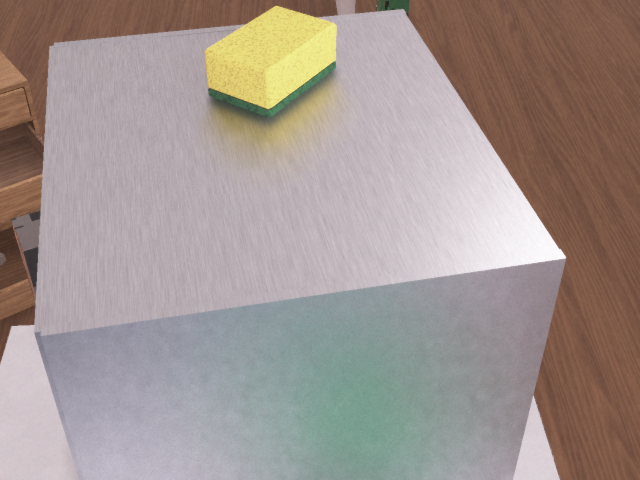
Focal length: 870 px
Prompt: Is the sponge seen at 271,60 nearer to the camera than the spot at 29,168, or the other way round?
Response: the sponge seen at 271,60

Prompt: Depth check: is the spot at 33,275 in front of the spot at 540,202 from the camera's point of view?
Response: yes

Prompt: Please verify whether the lens is less than 40 in from the spot at 337,269.
Response: yes

Prompt: Estimate the real-world distance between the spot at 326,348 and the sponge seen at 271,60. Answer in inches. Roughly is fine.
Response: 8 in

Prompt: Is the gap between the camera and the spot at 326,348 smaller than 33 in?
Response: yes

Prompt: I need to know which of the spot at 416,347 and the spot at 235,92 is farther from the camera.
Response: the spot at 235,92

